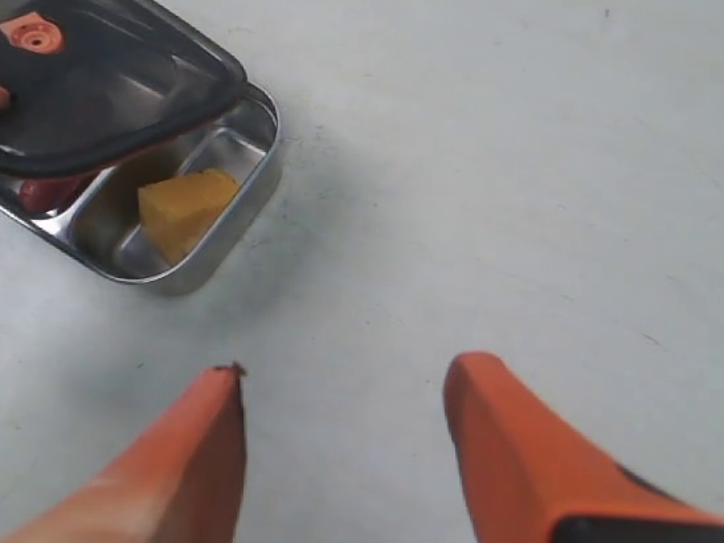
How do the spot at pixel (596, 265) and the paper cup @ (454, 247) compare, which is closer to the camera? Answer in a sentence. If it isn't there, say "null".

null

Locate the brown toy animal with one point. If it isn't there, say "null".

null

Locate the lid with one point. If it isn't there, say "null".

(85, 72)

